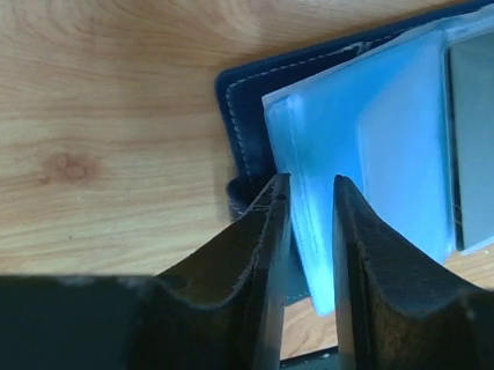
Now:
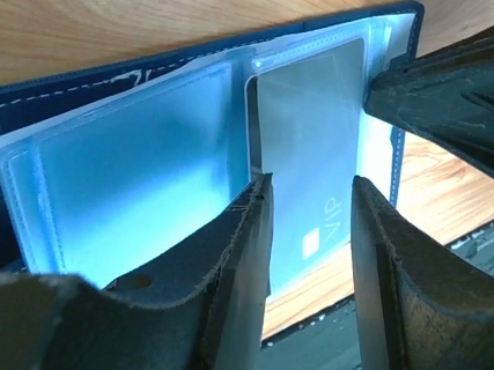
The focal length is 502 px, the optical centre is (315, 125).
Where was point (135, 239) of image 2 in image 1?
hidden
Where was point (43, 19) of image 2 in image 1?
[200, 38]
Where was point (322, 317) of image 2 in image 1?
hidden
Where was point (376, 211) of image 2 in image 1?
on the gripper
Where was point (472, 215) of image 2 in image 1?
out of view
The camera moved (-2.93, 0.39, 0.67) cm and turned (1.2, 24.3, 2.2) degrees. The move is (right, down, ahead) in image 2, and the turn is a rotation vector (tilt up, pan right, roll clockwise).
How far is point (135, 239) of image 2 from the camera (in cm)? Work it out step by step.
Same point in image 1: hidden, so can't triangulate
Estimated depth ~ 13.7 cm
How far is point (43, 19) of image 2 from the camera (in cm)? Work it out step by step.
Same point in image 1: (200, 38)
Lens distortion: small
Corrected for the turn = (200, 38) rotated by (-1.2, -24.3, -2.2) degrees = (-69, 41)
Disparity in x = -69 - 43 = -112 px
Pixels from centre = -69 - 315 = -384 px
Depth = (focal length * move right - pixels from centre * move ahead) / disparity = (502 * (-2.93) - (-384) * 0.67) / (-112) = (-1470.86 - (-257.28)) / (-112) = -1213.58 / (-112) = 10.8 cm
